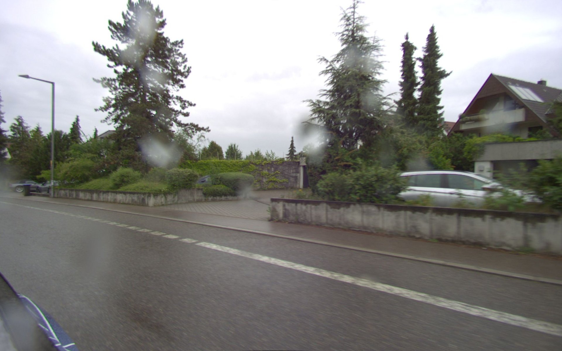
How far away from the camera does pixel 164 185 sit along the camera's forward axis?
607 inches

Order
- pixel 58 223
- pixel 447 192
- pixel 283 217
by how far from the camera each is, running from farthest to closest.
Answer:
pixel 58 223, pixel 283 217, pixel 447 192

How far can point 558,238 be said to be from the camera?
15.5 ft

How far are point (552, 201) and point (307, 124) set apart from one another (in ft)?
42.4

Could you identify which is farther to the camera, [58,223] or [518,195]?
[58,223]

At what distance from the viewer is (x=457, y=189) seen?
6955 millimetres

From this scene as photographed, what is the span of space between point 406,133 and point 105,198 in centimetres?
1731

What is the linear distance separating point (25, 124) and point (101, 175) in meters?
18.6

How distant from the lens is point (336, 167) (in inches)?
565

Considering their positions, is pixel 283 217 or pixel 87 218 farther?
pixel 87 218

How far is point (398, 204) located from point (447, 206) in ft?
3.82

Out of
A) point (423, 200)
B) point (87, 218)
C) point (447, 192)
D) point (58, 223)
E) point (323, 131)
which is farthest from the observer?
point (323, 131)

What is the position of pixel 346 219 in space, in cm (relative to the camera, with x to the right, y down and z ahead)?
(172, 107, 721)

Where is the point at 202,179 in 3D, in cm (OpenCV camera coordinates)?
(-432, 30, 1714)

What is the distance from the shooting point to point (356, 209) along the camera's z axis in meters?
7.04

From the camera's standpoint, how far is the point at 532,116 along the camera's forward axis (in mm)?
23041

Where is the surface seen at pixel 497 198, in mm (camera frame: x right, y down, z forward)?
(4262, 446, 5636)

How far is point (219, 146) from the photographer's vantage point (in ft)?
181

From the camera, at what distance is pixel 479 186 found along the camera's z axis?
656cm

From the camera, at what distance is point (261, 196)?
20.3 meters

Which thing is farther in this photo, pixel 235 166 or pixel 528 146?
pixel 235 166

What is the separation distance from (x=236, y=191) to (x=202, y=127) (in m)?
6.73

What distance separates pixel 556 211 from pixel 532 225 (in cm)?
40
